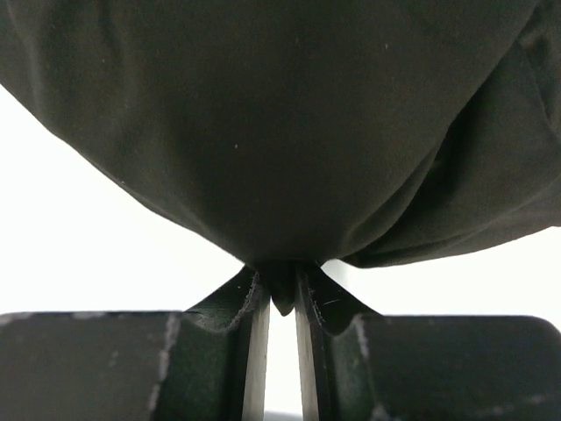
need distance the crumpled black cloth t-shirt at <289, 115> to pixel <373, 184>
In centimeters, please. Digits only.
3
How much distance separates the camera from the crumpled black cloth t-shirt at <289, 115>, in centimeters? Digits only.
9
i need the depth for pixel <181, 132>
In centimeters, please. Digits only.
10
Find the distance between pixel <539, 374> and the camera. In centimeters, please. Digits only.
3
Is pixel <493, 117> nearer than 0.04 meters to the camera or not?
No
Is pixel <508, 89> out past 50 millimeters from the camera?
Yes
